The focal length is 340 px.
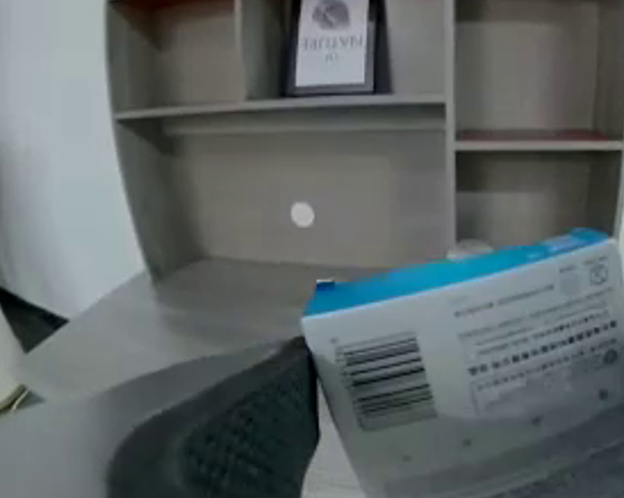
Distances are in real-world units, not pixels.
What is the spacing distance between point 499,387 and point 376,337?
32 millimetres

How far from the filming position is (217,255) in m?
0.877

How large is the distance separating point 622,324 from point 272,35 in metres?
0.636

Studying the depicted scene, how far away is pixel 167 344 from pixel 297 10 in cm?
59.6

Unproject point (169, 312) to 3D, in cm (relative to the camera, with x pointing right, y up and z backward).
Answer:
(-26.9, -12.1, -70.2)

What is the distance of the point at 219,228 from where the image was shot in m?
0.836

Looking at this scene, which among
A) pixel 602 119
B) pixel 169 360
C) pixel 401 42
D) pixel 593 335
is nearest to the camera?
pixel 593 335

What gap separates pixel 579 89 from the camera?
1.299ft

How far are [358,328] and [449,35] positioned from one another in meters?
0.423

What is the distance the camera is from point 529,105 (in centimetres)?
44.8

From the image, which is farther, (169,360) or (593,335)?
(169,360)

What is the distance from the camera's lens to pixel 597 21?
32.9cm

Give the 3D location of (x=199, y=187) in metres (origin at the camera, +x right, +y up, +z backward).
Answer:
(-0.253, 0.128, -0.808)

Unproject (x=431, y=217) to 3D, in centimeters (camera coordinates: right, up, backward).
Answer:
(21.6, 5.5, -61.4)

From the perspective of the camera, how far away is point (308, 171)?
675 mm

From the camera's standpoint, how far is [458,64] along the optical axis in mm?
467

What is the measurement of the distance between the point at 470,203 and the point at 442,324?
563 mm

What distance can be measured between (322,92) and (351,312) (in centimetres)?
53.0

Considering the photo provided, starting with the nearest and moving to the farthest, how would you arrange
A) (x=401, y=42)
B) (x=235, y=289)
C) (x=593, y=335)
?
(x=593, y=335) → (x=401, y=42) → (x=235, y=289)

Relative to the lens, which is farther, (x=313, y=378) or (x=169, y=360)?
(x=169, y=360)

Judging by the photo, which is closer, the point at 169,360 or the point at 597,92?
the point at 597,92

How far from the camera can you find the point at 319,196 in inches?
27.19

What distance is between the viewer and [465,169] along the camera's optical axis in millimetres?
544
